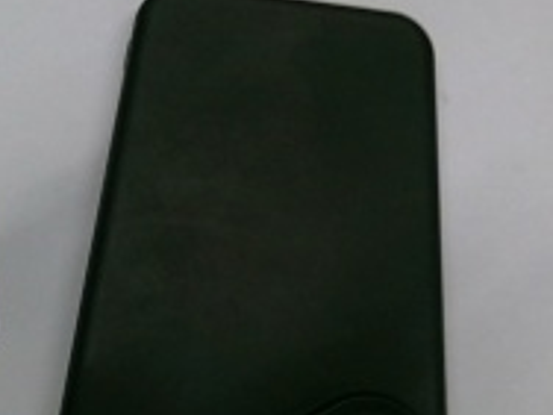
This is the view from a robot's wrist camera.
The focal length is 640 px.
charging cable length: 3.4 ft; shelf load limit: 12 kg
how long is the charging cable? the charging cable is 3.4 ft long.
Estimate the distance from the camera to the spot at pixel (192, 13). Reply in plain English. 16.3 cm from the camera.
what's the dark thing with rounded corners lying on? it's lying on a plain, pale grey surface.
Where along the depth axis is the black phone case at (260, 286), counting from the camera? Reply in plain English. 13.6 cm.
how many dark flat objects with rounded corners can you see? just one
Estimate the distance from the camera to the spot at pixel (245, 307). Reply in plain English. 13.4 cm.
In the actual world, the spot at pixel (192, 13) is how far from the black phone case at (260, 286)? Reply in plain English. It comes to 7.4 cm.
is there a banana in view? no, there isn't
